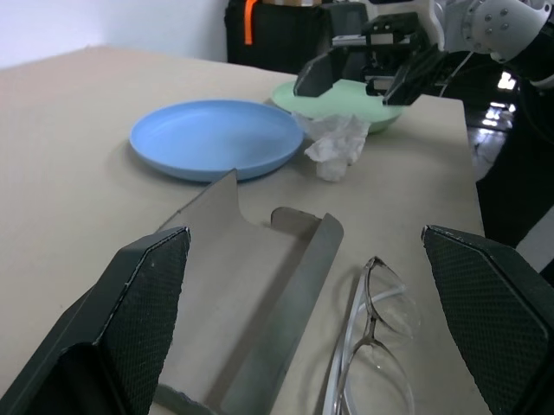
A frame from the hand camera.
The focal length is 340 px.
Tell me how far into the scene the crumpled white tissue at (333, 147) sits, measured from the camera. (in centimeters) Reply in plain English.
=> I'd say 35.1 centimetres.
I'd like the distance from the camera to the spot at (43, 283). (in centimeters) Reply in plain English.
=> It's roughly 24.1 centimetres from the lens.
Tell me the distance between the camera and the spot at (1, 352). (in centimeters) Reply in plain English.
=> About 20.0 centimetres.
Quick one: depth of the spot at (167, 252)? (in centimeters) Reply in plain English.
=> Around 8.6 centimetres.
Depth estimate for the spot at (199, 304), please. (in centimeters) Reply in plain English.
=> Close to 22.7 centimetres.
Tell me the distance from the viewpoint to the spot at (227, 344). (in centimeters) Reply in plain English.
=> The camera is 20.2 centimetres from the spot at (227, 344).
At what distance from the camera does the spot at (299, 282) appear? (in centimeters) Reply in plain English.
=> Somewhere near 21.2 centimetres.
I want to know how far the spot at (368, 288) is from the camera. (in centimeters) Reply in plain English.
=> 24.4 centimetres.
